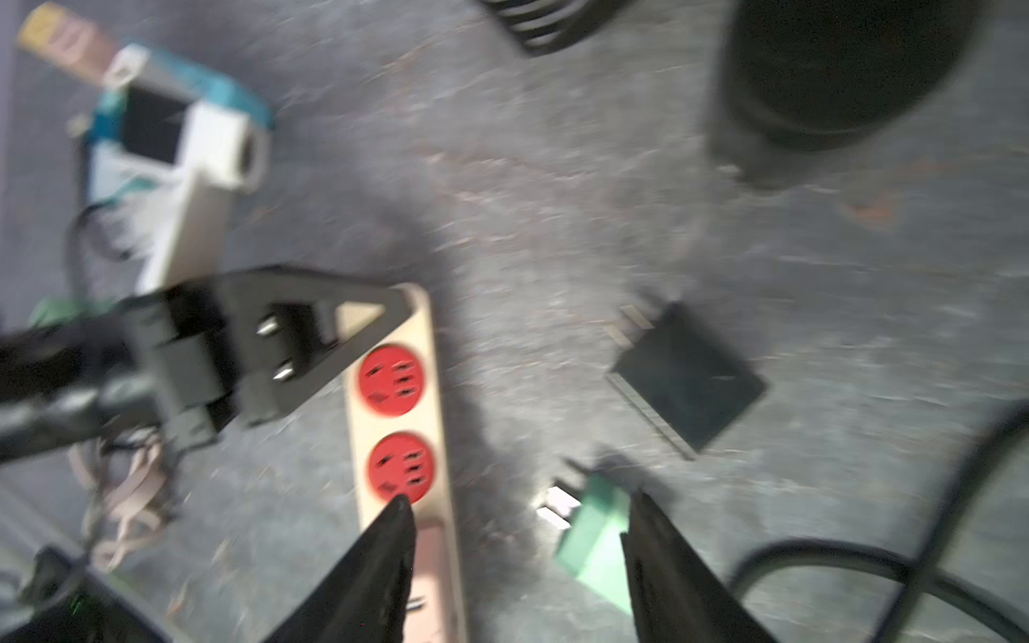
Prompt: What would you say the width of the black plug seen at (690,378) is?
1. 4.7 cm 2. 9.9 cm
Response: 1

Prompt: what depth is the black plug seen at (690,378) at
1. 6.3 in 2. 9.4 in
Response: 1

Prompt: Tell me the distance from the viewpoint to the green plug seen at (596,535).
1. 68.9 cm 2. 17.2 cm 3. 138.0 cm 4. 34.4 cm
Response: 2

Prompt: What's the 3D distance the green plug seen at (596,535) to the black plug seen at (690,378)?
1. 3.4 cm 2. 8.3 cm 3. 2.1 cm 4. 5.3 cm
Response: 2

